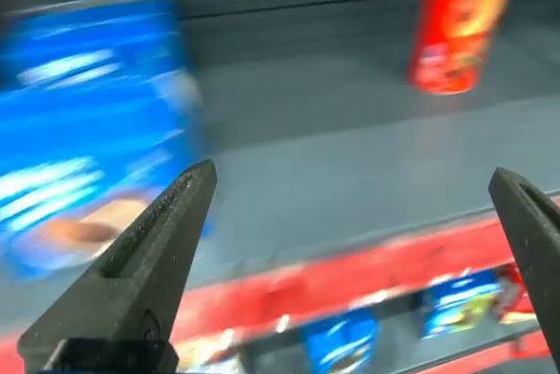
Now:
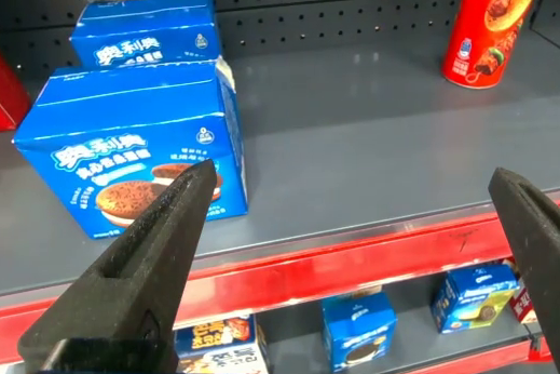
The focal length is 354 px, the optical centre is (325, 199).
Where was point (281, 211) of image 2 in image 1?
[248, 230]
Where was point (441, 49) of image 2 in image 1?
[408, 55]
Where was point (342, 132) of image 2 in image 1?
[313, 143]
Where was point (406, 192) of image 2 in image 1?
[379, 205]
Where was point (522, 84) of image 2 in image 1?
[494, 89]
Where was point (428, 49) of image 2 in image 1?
[400, 54]
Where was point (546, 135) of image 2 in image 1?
[518, 140]
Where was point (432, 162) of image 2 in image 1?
[405, 172]
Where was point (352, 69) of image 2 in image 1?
[322, 77]
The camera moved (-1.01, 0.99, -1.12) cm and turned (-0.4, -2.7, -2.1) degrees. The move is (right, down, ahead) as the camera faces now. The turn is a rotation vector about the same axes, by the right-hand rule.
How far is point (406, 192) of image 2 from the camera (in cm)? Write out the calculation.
Match in image 1: (379, 205)
Lens distortion: small
Without the rotation = (379, 205) rotated by (0.4, 2.7, 2.1) degrees = (396, 205)
Disparity in y = 205 - 192 = 13 px
Pixels from centre = 205 - 199 = 6 px
Depth = (focal length × move down - pixels from centre × move ahead) / disparity = (354 × 0.99 - 6 × (-1.12)) / 13 = (350.46 - (-6.72)) / 13 = 357.18 / 13 = 27.5 cm
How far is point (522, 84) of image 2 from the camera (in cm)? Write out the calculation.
Match in image 1: (494, 89)
Lens distortion: small
Without the rotation = (494, 89) rotated by (0.4, 2.7, 2.1) degrees = (519, 90)
Disparity in y = 90 - 84 = 6 px, too small to triangulate
Depth by eye ≈ 39.2 cm
